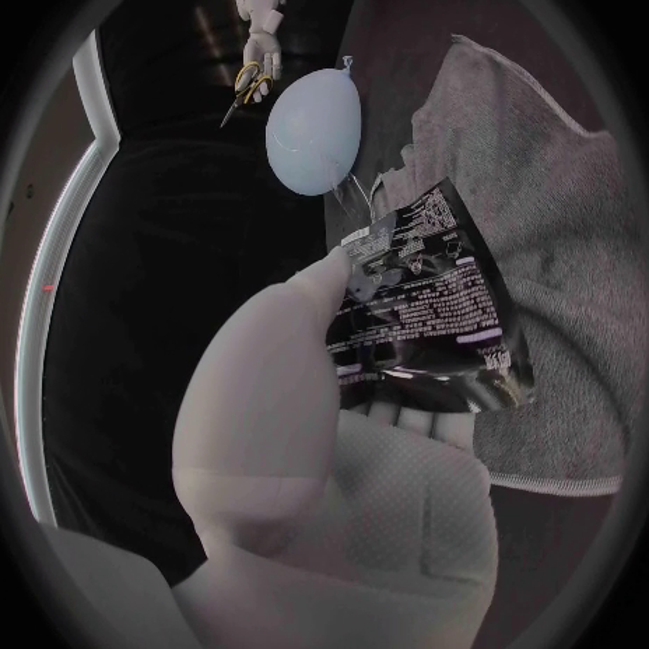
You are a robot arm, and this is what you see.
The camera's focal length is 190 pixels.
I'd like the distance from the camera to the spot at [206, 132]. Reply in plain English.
The spot at [206, 132] lies at roughly 87.9 centimetres from the camera.

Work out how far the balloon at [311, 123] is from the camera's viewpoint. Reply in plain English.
The balloon at [311, 123] sits 22.8 centimetres from the camera.

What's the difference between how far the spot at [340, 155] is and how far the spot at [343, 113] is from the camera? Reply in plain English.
The camera's distance to the spot at [340, 155] is greater than its distance to the spot at [343, 113] by 4.5 centimetres.

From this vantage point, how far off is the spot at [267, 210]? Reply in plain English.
Relative to the camera, the spot at [267, 210] sits at a depth of 84.8 centimetres.

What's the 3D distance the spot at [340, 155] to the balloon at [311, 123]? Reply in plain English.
A string stretched from the spot at [340, 155] to the balloon at [311, 123] would measure 6.6 centimetres.

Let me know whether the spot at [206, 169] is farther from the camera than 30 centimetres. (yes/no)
yes

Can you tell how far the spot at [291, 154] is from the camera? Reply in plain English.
From where the picture was taken, the spot at [291, 154] is about 26.0 centimetres away.

